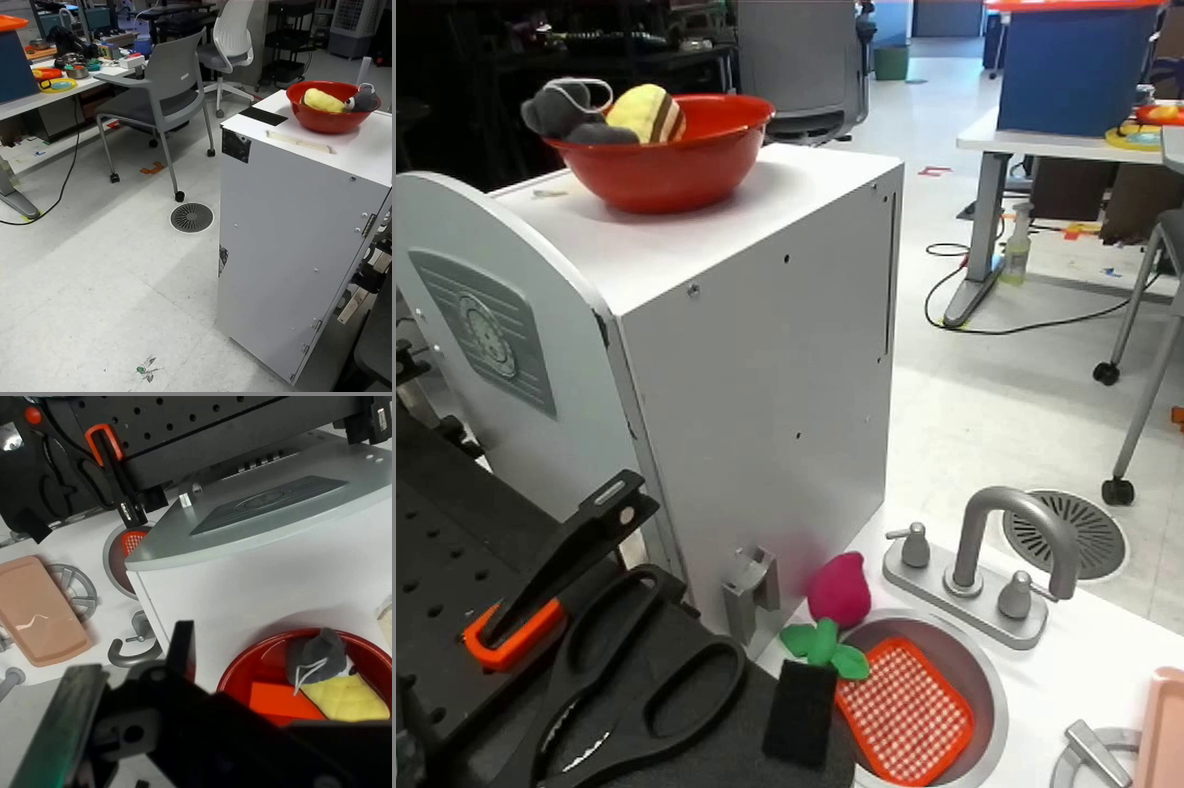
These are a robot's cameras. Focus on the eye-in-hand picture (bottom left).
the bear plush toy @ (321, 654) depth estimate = 28.6 centimetres
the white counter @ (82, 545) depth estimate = 75.8 centimetres
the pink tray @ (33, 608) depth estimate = 78.6 centimetres
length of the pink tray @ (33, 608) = 22.6 centimetres
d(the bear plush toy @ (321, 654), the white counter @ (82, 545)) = 60.2 centimetres
